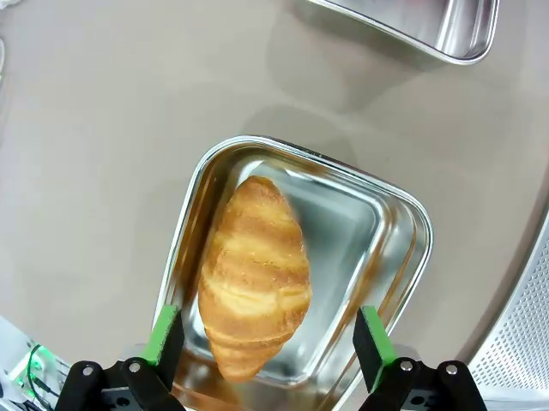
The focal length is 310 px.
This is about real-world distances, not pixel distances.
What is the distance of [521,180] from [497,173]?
0.028 metres

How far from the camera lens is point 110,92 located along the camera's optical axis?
189mm

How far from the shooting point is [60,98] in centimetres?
19.1

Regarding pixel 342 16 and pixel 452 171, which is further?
pixel 452 171

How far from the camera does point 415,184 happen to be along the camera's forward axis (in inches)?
7.64

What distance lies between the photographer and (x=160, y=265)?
219 mm

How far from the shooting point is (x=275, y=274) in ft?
0.557

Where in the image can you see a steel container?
(403, 223)

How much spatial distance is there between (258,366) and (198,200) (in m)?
0.124

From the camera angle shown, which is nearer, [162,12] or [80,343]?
[162,12]

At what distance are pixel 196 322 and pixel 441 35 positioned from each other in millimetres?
271

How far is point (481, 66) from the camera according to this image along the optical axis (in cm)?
16.9

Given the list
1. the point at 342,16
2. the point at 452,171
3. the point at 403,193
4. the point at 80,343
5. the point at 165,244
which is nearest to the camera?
the point at 403,193

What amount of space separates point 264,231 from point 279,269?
0.023m

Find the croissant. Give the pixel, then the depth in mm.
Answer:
(255, 275), 167 mm

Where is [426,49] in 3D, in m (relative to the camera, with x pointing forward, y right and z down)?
(0.123, 0.073, -0.078)

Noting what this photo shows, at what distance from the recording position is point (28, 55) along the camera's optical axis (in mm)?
182

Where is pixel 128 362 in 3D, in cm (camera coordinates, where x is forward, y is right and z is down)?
(8.7, -4.9, 5.0)

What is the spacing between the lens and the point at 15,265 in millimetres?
232
